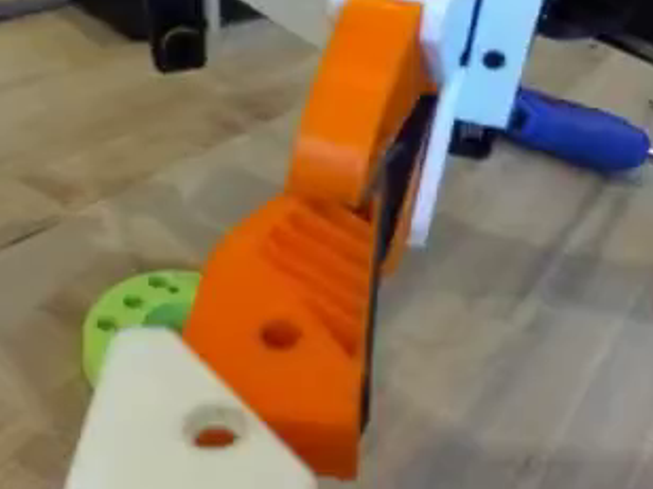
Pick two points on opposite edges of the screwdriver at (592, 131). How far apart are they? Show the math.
True size ≈ 4.6 cm
Endpoints: (581, 166), (600, 110)
Apparent size = √((600 - 581)² + (166 - 110)²) = 59 px
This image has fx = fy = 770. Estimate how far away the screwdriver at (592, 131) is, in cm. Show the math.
Distance = focal length · true size / apparent size = 770 · 4.6 / 59 = 60.0 cm
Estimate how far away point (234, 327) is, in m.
0.131
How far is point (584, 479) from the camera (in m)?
0.370
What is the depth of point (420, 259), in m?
0.481
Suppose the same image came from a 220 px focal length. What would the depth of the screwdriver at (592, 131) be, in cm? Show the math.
Distance = focal length · true size / apparent size = 220 · 4.6 / 59 = 17.2 cm
